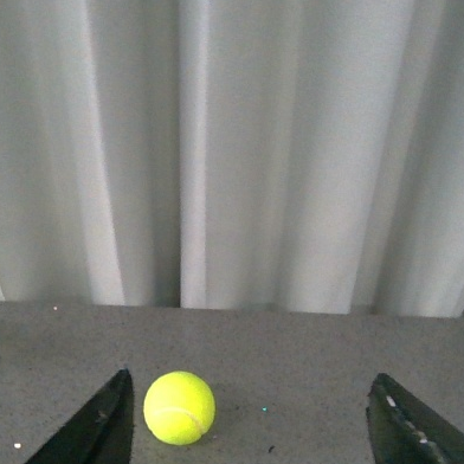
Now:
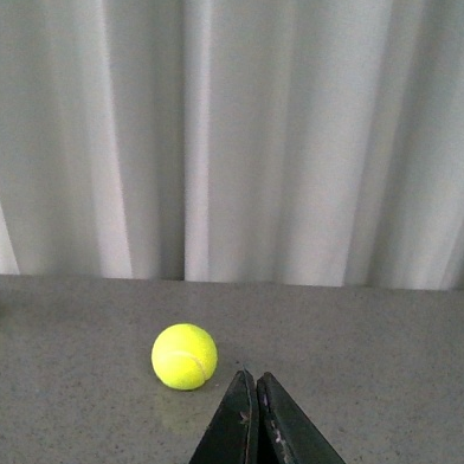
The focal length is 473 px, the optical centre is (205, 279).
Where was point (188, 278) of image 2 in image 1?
[184, 305]
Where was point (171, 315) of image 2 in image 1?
[165, 350]
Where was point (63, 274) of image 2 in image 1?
[51, 298]
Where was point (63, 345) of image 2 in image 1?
[49, 387]
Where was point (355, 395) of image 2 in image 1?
[365, 449]
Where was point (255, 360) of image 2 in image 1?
[255, 405]
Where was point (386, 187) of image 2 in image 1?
[397, 210]
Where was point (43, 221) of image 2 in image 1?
[28, 245]
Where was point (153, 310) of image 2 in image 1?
[146, 344]
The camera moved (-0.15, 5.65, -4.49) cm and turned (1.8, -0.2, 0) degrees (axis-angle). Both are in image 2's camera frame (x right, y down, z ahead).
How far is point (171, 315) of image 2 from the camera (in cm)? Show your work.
Match in image 1: (165, 350)
Lens distortion: small
With the camera's turn undone = (165, 350) rotated by (-1.8, 0.2, 0) degrees = (166, 365)
Parallax in y = 365 - 315 = 50 px
Pixels from centre = 365 - 279 = 86 px
Depth = (focal length * move down - pixels from centre * move ahead) / parallax = (473 * 5.65 - 86 * (-4.49)) / 50 = (2672.45 - (-386.14)) / 50 = 3058.59 / 50 = 61.2 cm
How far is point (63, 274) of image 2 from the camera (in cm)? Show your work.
Match in image 1: (51, 298)
Lens distortion: small
With the camera's turn undone = (51, 298) rotated by (-1.8, 0.2, 0) degrees = (53, 313)
Parallax in y = 313 - 274 = 39 px
Pixels from centre = 313 - 279 = 34 px
Depth = (focal length * move down - pixels from centre * move ahead) / parallax = (473 * 5.65 - 34 * (-4.49)) / 39 = (2672.45 - (-152.66)) / 39 = 2825.11 / 39 = 72.4 cm
